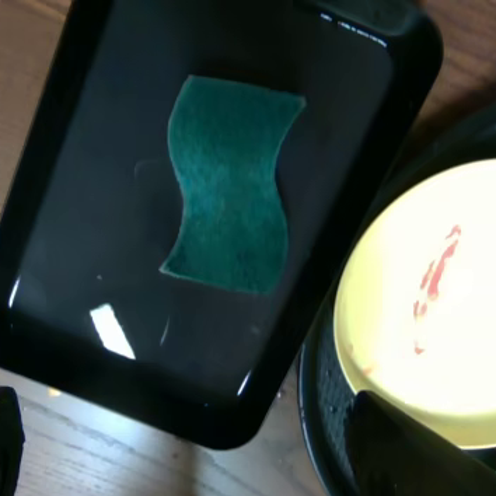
<question>How should the TCP move, along its own three axes, to reach the green sponge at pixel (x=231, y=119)? Give it in mm. Count right and up and forward as positive.</question>
<answer>[27, 28, 185]</answer>
